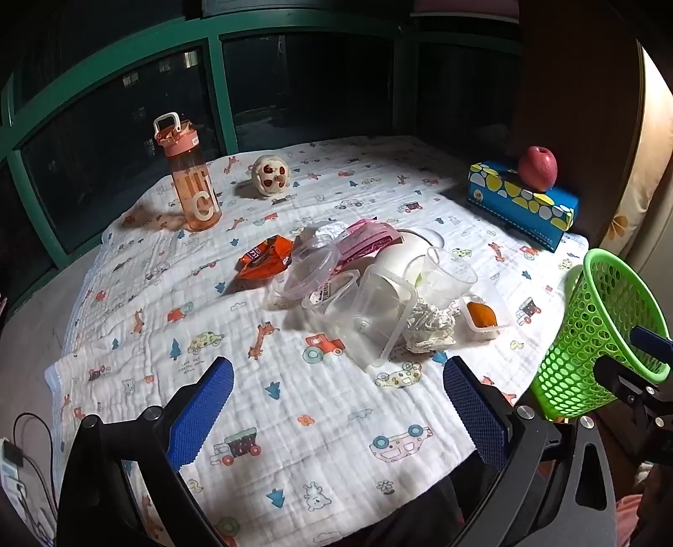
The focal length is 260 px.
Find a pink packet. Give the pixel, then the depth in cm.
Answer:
[366,240], 29.7 cm

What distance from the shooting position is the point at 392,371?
244 mm

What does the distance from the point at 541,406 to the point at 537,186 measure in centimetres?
41.0

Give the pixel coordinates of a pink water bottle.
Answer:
(192, 177)

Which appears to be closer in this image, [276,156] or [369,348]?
[369,348]

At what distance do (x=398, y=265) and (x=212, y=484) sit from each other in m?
0.296

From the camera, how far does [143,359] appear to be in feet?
0.846

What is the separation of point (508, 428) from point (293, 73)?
800 mm

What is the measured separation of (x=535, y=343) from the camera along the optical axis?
0.236m

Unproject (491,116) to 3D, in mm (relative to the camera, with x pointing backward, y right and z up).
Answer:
(-528, 453, 494)

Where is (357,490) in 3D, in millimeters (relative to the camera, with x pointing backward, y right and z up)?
(-163, 18, -167)

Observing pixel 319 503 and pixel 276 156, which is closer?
pixel 319 503

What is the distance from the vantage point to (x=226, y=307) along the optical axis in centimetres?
31.2

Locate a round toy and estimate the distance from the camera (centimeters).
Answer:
(271,175), 47.4 centimeters

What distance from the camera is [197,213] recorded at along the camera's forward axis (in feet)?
1.371

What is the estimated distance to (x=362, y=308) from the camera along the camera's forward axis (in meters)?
0.271

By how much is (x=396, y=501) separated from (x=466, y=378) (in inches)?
5.91

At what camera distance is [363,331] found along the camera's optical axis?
28.0 centimetres

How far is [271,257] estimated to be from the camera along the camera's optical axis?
314 millimetres

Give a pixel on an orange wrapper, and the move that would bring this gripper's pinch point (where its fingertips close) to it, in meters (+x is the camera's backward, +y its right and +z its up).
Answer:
[265, 261], offset (-0.180, -0.086, 0.065)

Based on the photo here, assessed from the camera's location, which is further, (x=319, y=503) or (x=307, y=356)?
(x=307, y=356)

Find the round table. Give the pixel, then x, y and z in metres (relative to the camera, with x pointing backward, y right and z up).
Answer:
(295, 421), at (-0.214, -0.037, -0.124)
